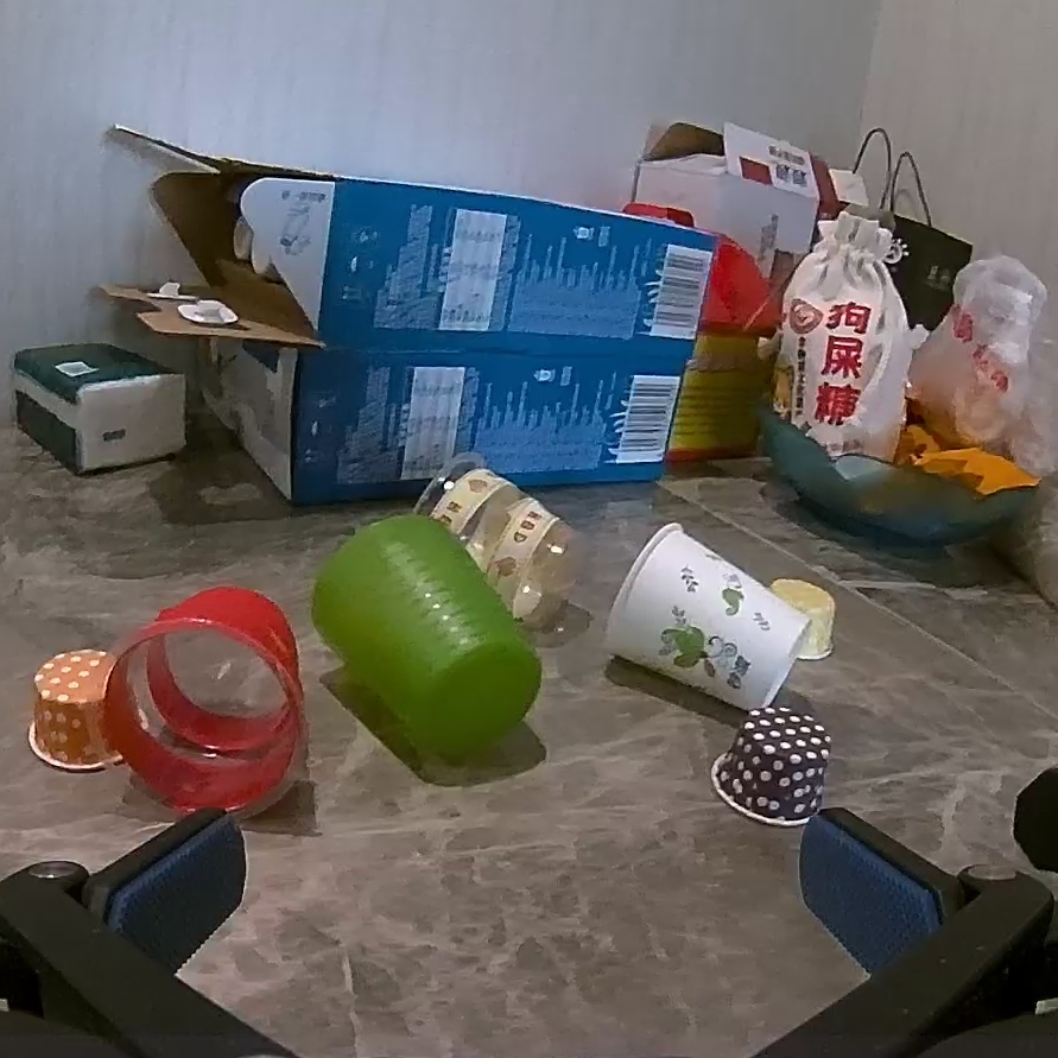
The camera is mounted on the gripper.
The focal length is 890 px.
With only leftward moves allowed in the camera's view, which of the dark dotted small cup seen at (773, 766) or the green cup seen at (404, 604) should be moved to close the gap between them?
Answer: the dark dotted small cup
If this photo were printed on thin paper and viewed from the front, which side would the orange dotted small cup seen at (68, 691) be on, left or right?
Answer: left
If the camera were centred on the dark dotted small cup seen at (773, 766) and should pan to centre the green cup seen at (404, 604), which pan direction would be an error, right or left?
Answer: right
